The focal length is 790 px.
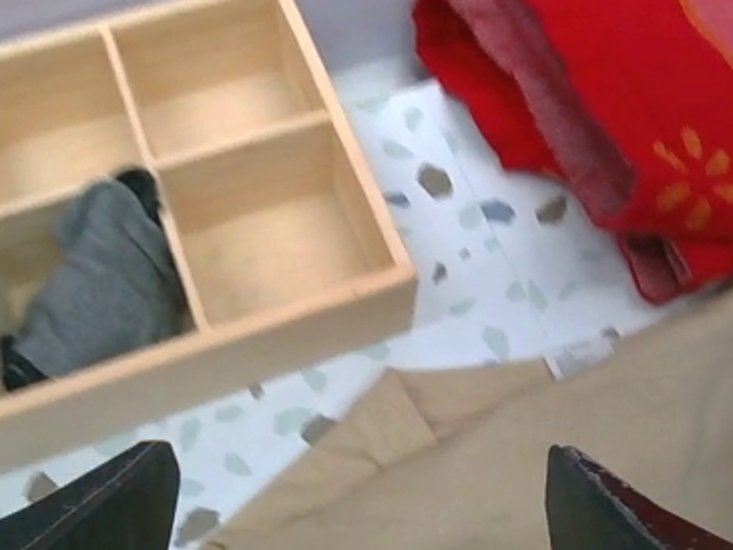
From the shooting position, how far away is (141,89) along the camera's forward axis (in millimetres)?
368

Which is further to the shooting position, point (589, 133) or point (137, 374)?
point (589, 133)

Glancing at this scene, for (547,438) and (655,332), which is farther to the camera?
(655,332)

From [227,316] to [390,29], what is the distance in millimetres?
174

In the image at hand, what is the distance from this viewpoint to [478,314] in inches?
13.31

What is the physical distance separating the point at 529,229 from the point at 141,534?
0.26 m

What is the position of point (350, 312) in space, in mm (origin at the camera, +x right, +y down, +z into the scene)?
(-6, 14, 292)

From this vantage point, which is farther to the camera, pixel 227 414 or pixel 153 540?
pixel 227 414

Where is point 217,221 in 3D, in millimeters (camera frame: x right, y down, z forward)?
(-65, -23, 350)

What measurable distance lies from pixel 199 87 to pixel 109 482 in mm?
292

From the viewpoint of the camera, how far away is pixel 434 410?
0.32 metres

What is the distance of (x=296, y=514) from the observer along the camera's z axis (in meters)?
0.29

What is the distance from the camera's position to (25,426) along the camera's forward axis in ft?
0.90

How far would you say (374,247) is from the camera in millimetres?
315

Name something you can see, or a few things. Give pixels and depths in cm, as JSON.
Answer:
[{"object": "grey cloth", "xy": [109, 278], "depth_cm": 29.3}, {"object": "folded red patterned cloth", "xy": [711, 47], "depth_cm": 33.4}, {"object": "compartmented wooden tray", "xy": [250, 278], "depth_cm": 34.3}]

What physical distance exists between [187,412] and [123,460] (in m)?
0.19

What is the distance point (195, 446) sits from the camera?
1.021 ft

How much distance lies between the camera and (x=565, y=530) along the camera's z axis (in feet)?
0.42
